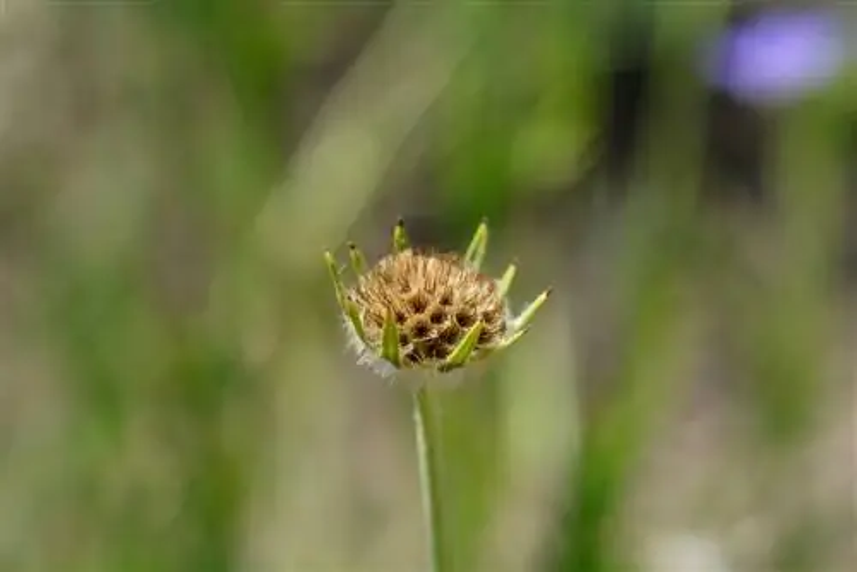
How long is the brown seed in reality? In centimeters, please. 1.4
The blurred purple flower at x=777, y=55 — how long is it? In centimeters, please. 2.3
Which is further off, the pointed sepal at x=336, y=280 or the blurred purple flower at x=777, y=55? blurred purple flower
